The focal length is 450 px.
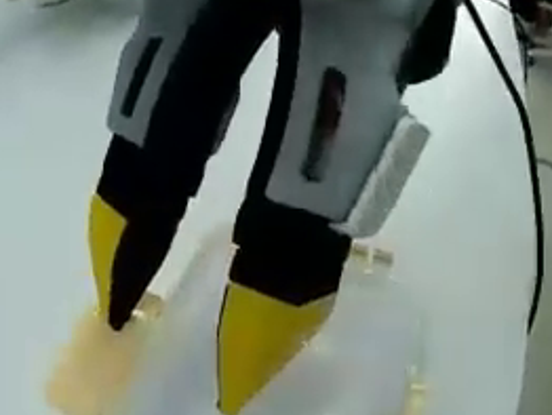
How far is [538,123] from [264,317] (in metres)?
2.221

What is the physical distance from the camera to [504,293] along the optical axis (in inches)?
10.76

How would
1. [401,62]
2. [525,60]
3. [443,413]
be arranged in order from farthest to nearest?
[525,60]
[443,413]
[401,62]

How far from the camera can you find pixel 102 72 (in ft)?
1.520

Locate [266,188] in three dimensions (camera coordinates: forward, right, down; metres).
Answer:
(0.108, -0.002, -0.005)

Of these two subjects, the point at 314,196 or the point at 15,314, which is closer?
the point at 314,196

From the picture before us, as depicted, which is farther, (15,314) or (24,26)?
(24,26)

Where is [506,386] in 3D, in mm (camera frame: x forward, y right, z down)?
(226, 140, 103)

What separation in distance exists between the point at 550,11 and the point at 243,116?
2839mm

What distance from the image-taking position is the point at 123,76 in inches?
5.49

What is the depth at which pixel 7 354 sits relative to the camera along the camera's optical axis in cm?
22.7

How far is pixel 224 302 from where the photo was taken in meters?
0.115

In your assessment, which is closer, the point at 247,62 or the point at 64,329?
the point at 247,62

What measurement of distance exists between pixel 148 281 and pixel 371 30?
115 mm

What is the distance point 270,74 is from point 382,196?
14.93 inches

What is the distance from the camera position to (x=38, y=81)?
46.0 cm

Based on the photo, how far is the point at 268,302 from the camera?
0.110 metres

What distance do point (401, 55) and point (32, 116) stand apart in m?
0.421

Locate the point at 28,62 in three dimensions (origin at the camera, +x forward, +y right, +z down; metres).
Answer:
(0.501, -0.320, -0.199)

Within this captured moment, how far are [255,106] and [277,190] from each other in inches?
12.50

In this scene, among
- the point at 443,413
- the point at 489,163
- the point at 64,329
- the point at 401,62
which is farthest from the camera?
the point at 489,163

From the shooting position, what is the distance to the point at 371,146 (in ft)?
0.315

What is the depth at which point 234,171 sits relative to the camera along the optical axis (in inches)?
13.59
